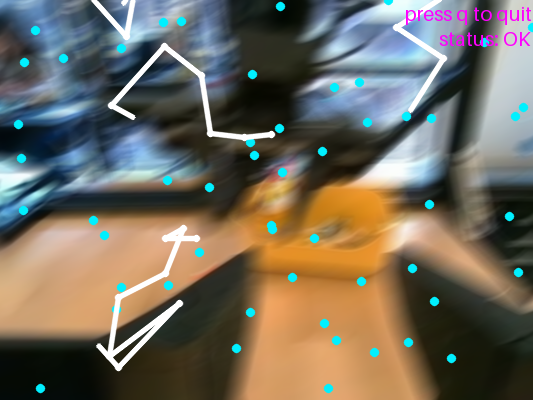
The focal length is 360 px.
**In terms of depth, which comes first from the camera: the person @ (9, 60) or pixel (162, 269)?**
Pixel (162, 269)

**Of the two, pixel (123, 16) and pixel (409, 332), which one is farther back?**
Pixel (123, 16)

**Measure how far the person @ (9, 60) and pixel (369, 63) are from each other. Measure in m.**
2.68 m

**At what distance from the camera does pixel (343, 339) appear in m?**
0.37 m

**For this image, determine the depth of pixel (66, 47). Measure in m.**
2.76 m

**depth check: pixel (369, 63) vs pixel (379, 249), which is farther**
Pixel (369, 63)

